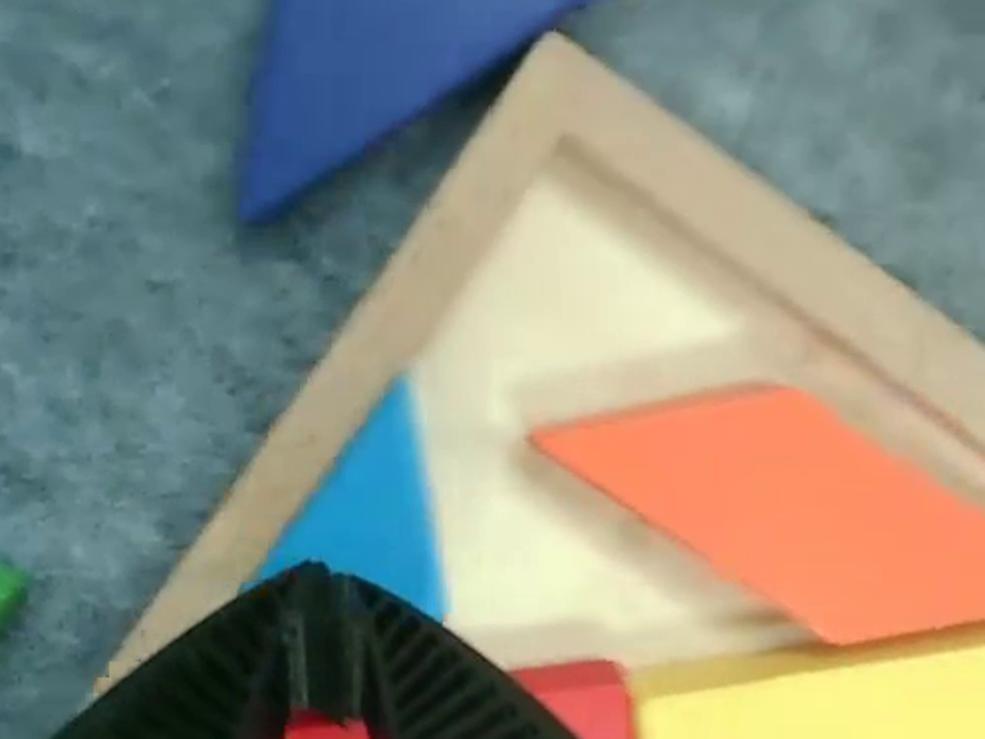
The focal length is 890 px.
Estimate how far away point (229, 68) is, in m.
0.119
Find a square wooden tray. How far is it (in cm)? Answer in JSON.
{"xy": [384, 334], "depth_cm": 11.6}
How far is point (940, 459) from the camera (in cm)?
11.9
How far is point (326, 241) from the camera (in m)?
0.122
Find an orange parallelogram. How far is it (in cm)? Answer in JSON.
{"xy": [781, 505], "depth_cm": 11.7}
